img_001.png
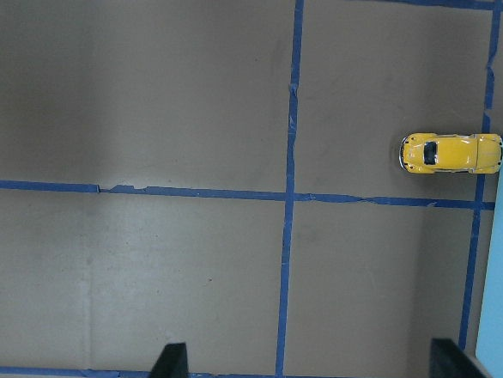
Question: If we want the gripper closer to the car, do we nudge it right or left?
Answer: right

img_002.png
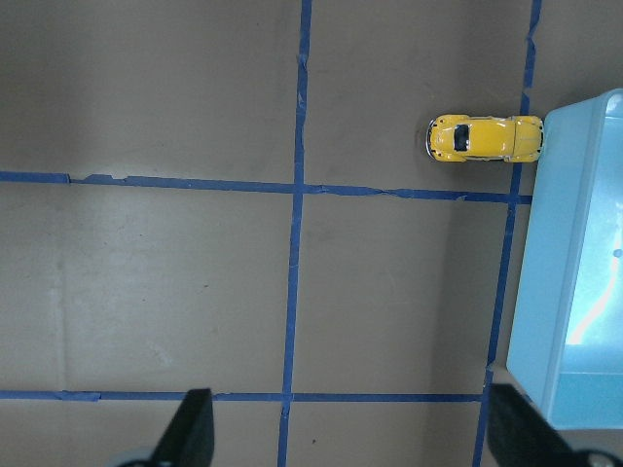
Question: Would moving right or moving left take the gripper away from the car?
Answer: left

